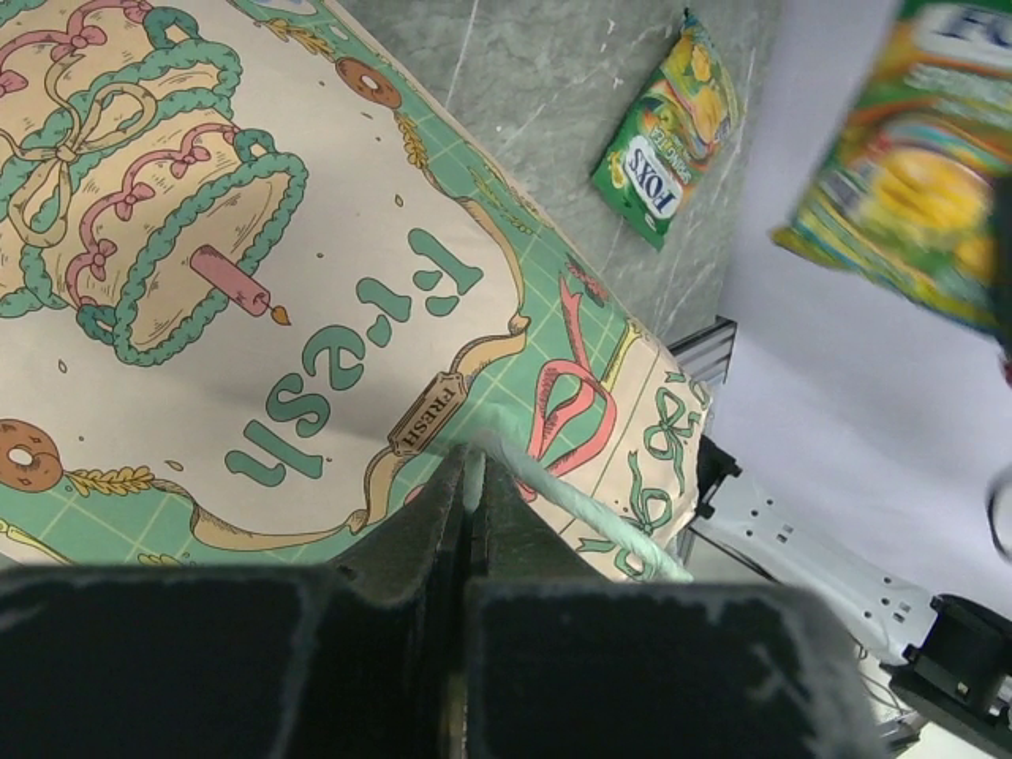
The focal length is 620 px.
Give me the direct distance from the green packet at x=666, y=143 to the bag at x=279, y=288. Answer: 18.3 in
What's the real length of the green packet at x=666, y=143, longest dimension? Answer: 6.0 in
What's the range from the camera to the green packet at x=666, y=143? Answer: 20.8 in
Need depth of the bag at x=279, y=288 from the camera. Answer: 5.7 in
